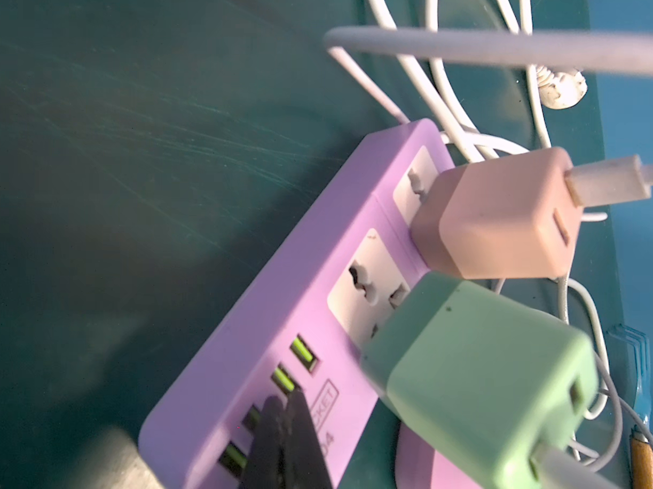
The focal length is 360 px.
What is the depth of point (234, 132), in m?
0.130
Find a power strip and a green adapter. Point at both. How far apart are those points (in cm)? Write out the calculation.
Power strip: at (346, 265), depth ≈ 11.9 cm
Green adapter: at (481, 370), depth ≈ 9.3 cm
Offset across the image ≈ 3.7 cm
Depth offset = 11.9 - 9.3 = 2.6 cm
Distance = sqrt(offset across the image^2 + depth offset^2) = sqrt(3.7^2 + 2.6^2) = 4.5 cm
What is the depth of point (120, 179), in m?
0.105
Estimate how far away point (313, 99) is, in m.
0.155
